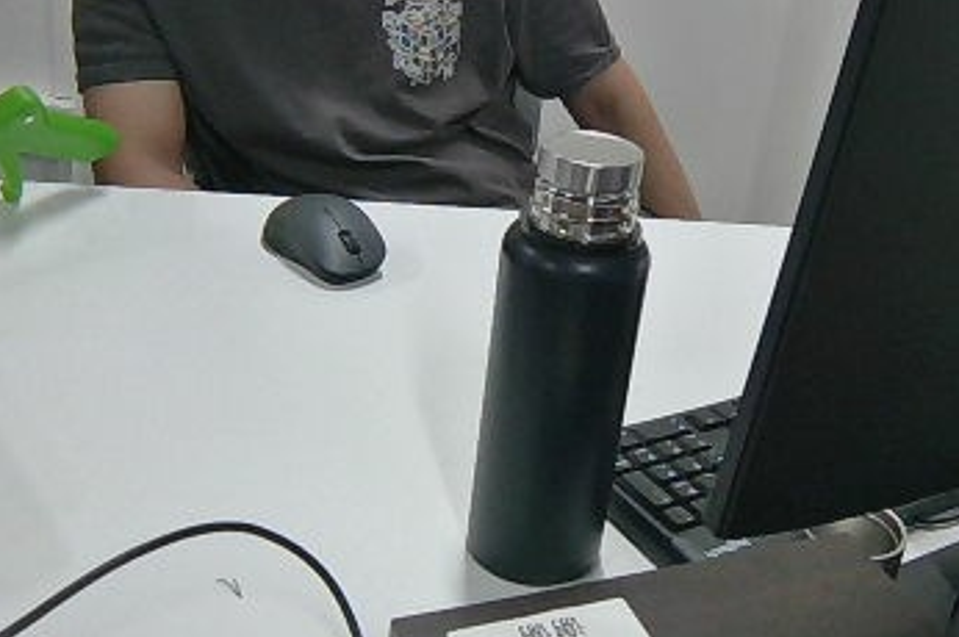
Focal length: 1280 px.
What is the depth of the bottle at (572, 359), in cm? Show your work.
True span ≈ 6.5 cm
Edges: (493, 346), (629, 369)
Span in the image = √((629 − 493)² + (369 − 346)²) = 138 px
Distance from the camera = focal length × true span ÷ span in the image = 1280 × 6.5 ÷ 138 = 60.3 cm
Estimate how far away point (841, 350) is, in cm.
45.5
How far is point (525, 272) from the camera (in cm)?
58.0
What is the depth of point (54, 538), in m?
0.62
